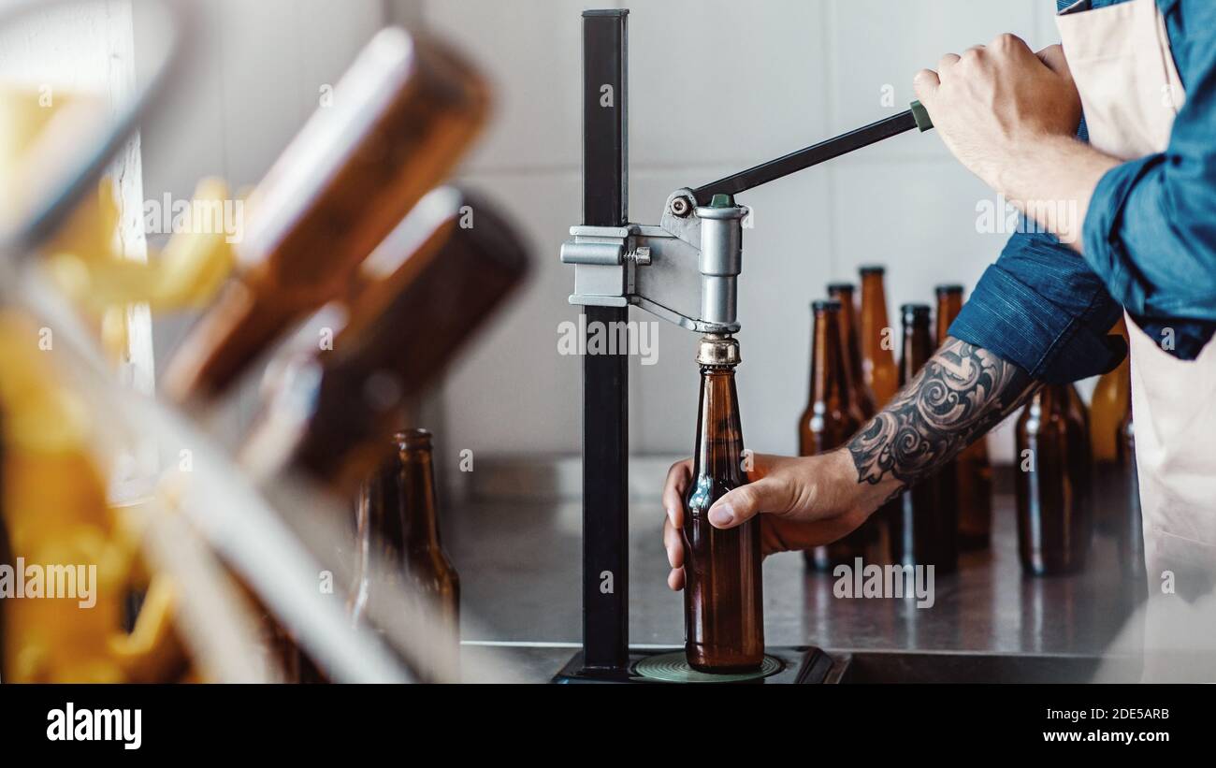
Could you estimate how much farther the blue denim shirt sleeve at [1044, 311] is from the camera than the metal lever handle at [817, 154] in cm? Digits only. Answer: 21
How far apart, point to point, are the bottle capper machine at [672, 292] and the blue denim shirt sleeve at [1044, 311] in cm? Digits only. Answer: 34
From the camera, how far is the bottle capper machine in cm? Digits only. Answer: 131
